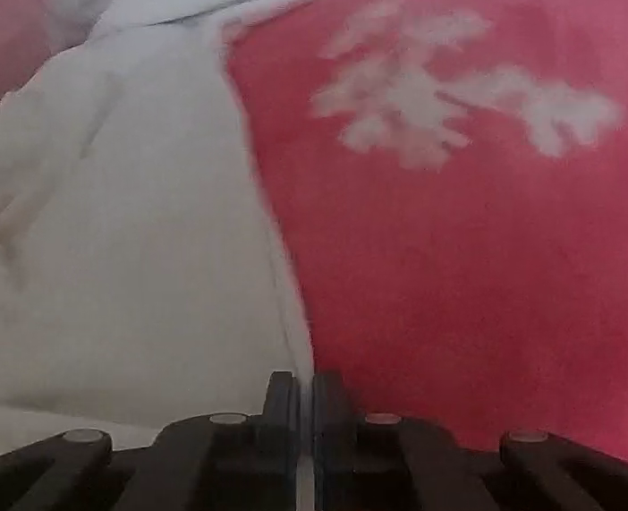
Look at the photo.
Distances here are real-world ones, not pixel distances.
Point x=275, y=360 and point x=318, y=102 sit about 129 mm from each other.
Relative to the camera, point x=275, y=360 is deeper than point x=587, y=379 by 48 mm.
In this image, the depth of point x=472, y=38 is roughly 243 mm.
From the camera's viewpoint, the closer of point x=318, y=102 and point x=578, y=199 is point x=578, y=199.
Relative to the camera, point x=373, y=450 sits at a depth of 100 mm.
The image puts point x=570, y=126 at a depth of 182 mm.
